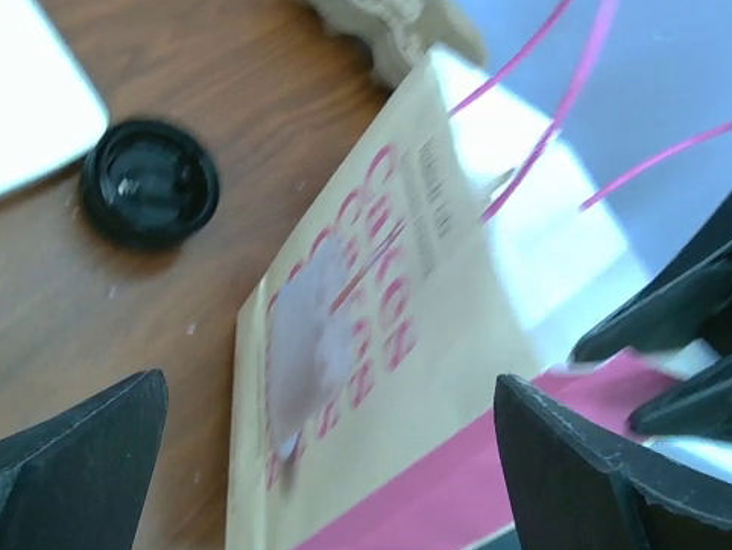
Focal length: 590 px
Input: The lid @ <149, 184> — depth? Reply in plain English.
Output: The z-distance from the camera to the lid @ <149, 184> is 42.0 cm.
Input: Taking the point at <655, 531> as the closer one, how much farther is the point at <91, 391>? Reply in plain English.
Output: Relative to the point at <655, 531>, the point at <91, 391> is further back by 34.6 cm.
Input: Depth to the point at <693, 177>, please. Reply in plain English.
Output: The point at <693, 177> is at a depth of 65.5 cm.
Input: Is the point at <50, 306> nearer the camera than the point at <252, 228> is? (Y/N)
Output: Y.
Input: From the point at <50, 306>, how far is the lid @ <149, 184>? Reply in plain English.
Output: Taking depth into account, the point at <50, 306> and the lid @ <149, 184> are 11.0 cm apart.
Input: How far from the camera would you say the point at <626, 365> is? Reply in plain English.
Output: The distance from the camera to the point at <626, 365> is 20.4 cm.
